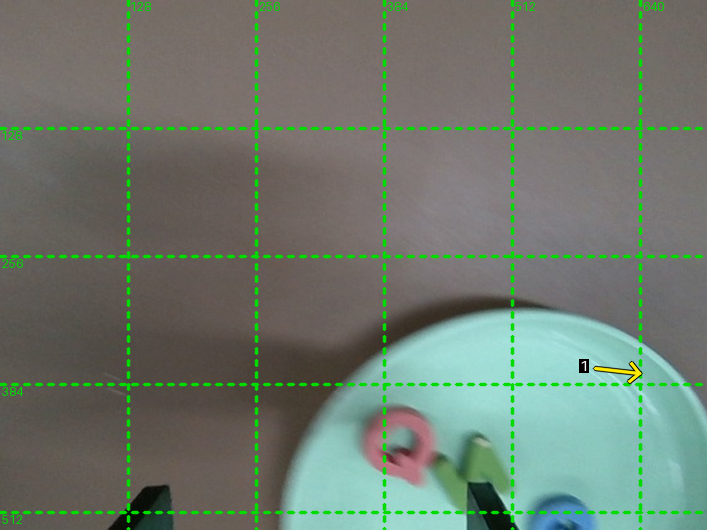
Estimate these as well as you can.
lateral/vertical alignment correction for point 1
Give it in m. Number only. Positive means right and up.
[0.141, 0.024]
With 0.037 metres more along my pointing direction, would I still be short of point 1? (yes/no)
Yes
